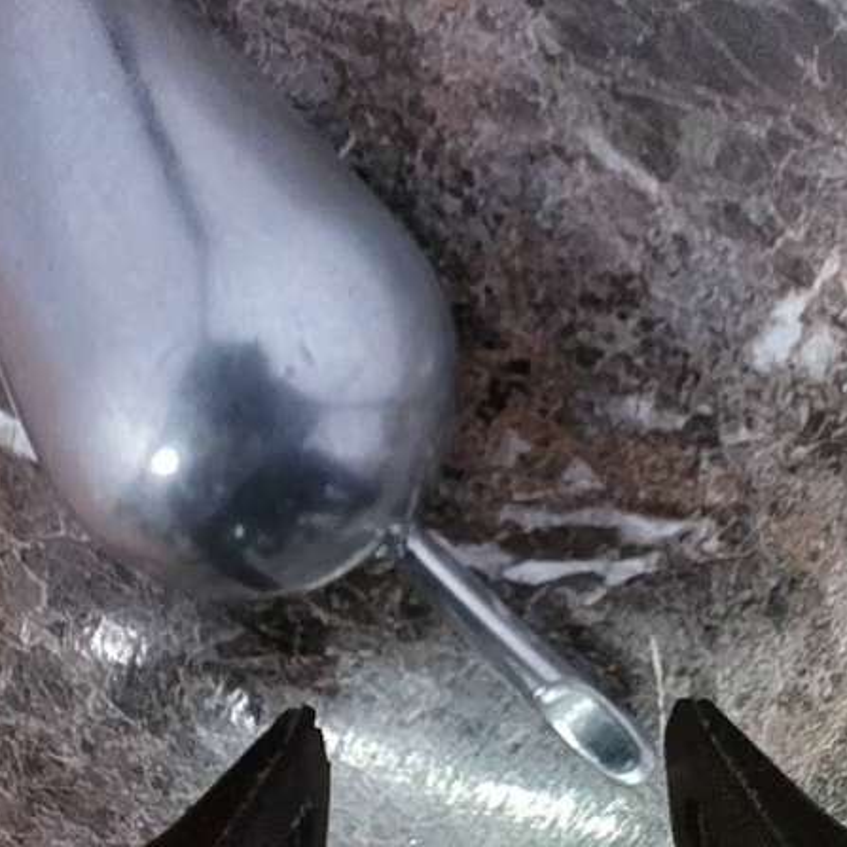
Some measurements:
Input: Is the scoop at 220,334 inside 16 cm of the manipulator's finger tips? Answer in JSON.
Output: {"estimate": true}
